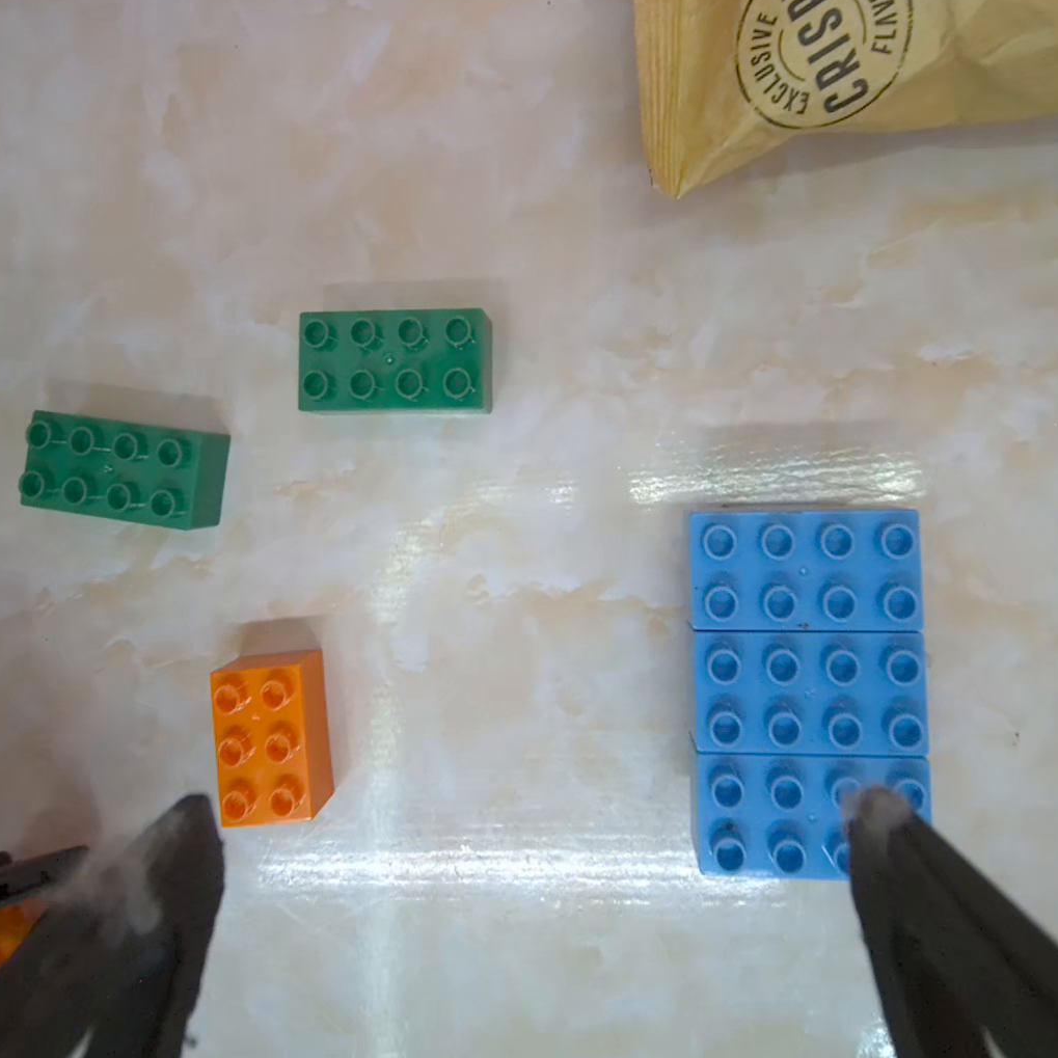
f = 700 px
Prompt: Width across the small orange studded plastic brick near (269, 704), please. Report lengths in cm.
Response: 3.5

